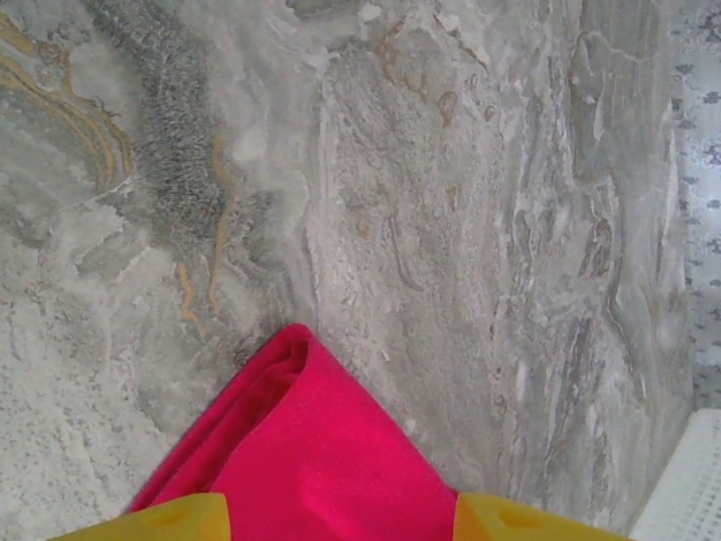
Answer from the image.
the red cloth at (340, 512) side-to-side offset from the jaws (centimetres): 0.1 to the right
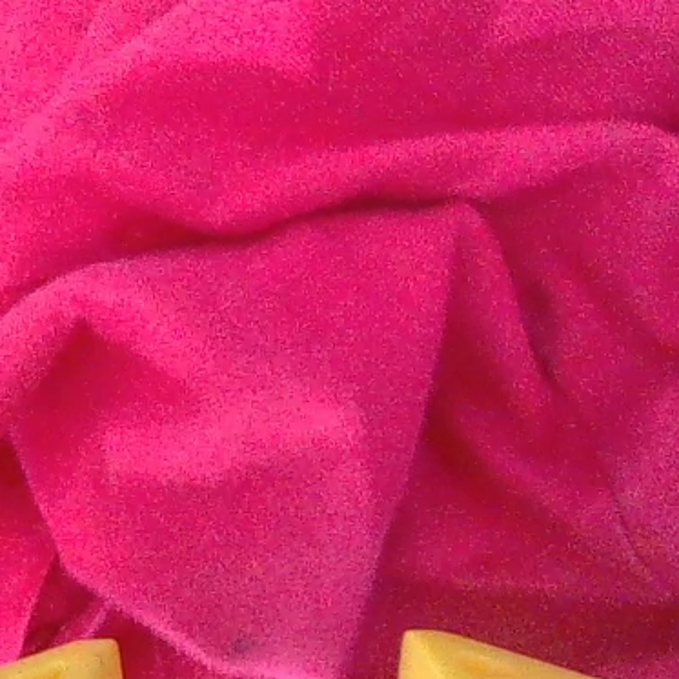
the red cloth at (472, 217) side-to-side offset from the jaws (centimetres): 3.4 to the right
